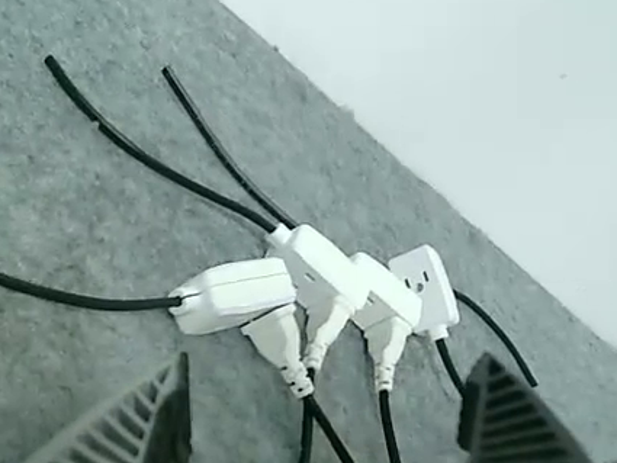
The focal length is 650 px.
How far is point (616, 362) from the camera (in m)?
0.664
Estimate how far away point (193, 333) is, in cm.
26.4
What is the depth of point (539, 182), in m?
0.536
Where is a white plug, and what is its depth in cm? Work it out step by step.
Position in the image: (421, 269)
Edges: (411, 252), (444, 337)
Apparent span = √((444 − 411)² + (337 − 252)²) = 91 px
True span ≈ 5.6 cm
Depth = focal length × true span / apparent span = 650 × 5.6 / 91 = 40.0 cm
